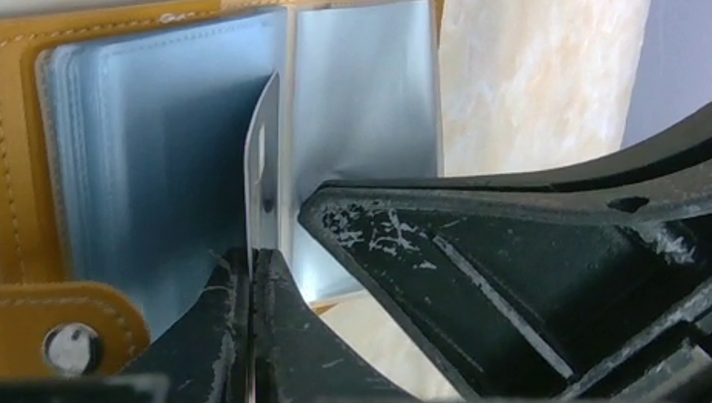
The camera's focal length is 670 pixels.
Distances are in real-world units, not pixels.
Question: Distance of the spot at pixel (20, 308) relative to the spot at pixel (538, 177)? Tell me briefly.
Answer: Straight line: 0.142 m.

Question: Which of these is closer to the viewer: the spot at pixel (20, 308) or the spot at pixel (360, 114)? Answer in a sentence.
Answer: The spot at pixel (20, 308) is nearer the lens.

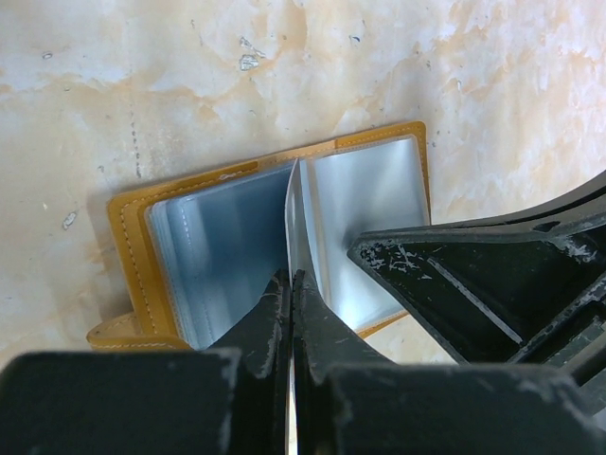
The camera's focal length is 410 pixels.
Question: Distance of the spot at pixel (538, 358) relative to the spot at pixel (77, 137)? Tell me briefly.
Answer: Straight line: 0.175 m.

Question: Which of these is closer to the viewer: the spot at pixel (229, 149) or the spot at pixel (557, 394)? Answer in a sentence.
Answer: The spot at pixel (557, 394) is nearer the lens.

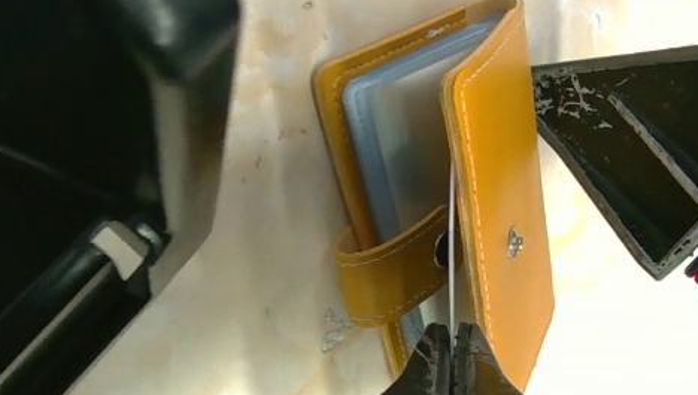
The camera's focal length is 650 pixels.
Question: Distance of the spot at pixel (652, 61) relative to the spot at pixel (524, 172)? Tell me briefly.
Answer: Straight line: 0.046 m.

